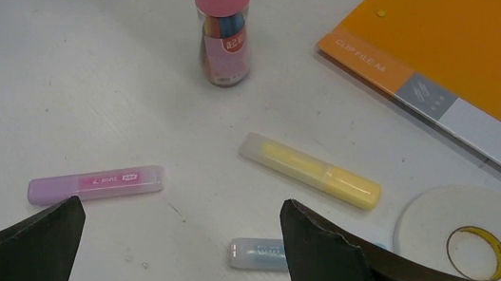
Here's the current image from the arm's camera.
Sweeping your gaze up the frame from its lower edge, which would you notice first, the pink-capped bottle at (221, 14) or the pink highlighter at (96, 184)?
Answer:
the pink highlighter
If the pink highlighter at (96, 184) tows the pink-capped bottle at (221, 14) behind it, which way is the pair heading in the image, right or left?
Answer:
left
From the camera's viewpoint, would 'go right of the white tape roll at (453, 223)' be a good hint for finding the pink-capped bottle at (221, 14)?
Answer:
no
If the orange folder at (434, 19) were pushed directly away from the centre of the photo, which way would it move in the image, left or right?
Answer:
right
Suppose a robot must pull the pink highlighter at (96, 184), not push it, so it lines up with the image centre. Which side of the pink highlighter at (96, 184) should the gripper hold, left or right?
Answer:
right
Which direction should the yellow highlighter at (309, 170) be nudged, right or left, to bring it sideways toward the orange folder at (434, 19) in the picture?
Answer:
right
